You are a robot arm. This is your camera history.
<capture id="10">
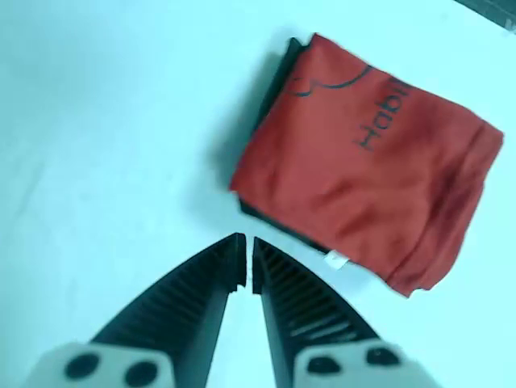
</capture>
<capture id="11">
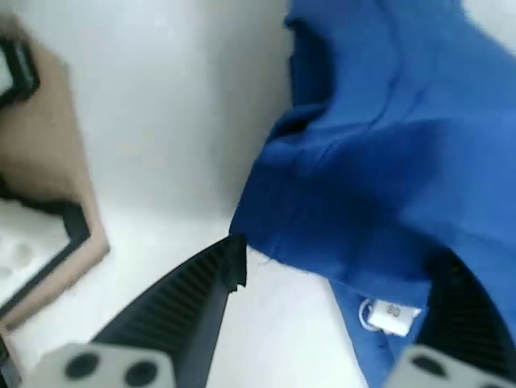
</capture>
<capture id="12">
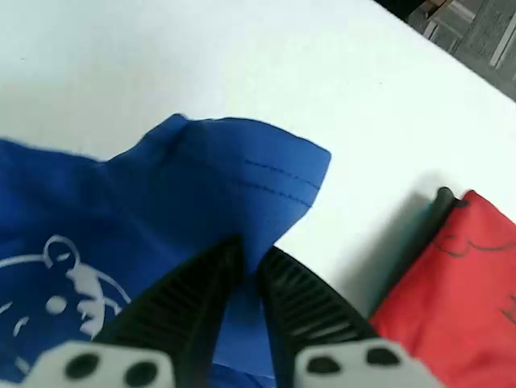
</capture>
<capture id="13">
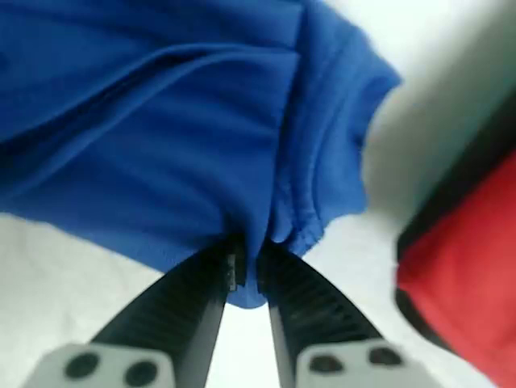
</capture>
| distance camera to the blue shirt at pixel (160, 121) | 5.1 inches. |
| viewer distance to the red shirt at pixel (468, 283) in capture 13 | 3.8 inches. |
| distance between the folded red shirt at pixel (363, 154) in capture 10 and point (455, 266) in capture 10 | 6.4 inches. |
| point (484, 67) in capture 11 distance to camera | 4.5 inches. |
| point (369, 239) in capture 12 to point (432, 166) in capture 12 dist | 3.4 inches. |
